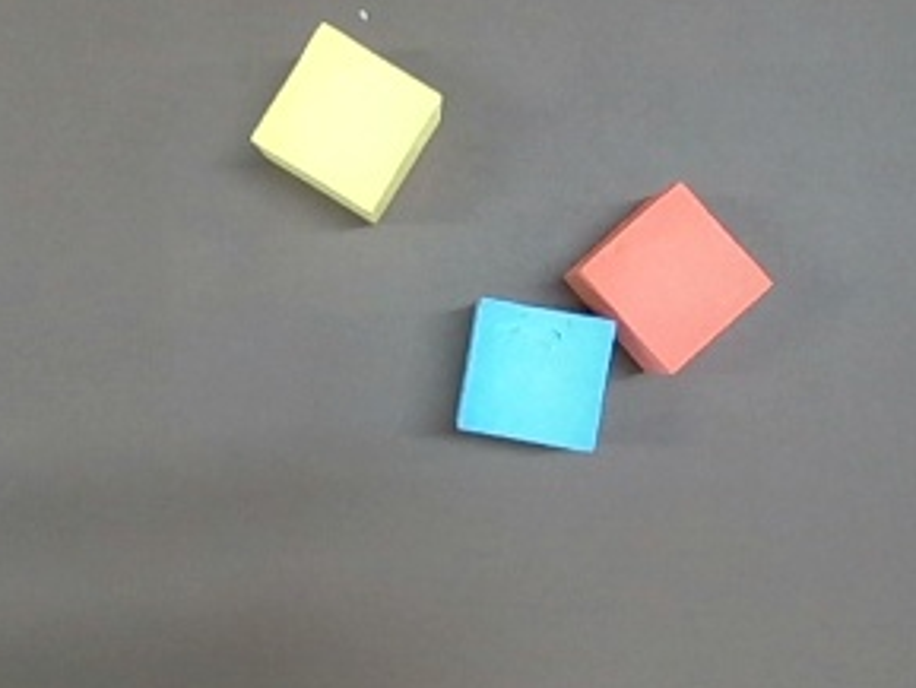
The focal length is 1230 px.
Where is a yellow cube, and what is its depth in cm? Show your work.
Location: (343, 122)
Edge pixels: (284, 82), (413, 164)
Span in the image = sqrt((413 - 284)^2 + (164 - 82)^2) = 153 px
Physical span: about 6.6 cm
Distance from the camera = focal length * physical span / span in the image = 1230 * 6.6 / 153 = 53.1 cm
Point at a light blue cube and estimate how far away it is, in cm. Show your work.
Location: (530, 375)
Edge pixels: (463, 363), (607, 387)
Span in the image = sqrt((607 - 463)^2 + (387 - 363)^2) = 146 px
Physical span: about 6.4 cm
Distance from the camera = focal length * physical span / span in the image = 1230 * 6.4 / 146 = 53.9 cm
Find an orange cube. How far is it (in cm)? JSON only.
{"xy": [670, 277], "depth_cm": 53.2}
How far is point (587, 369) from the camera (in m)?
0.536
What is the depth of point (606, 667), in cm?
60.0
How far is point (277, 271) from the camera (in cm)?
59.5
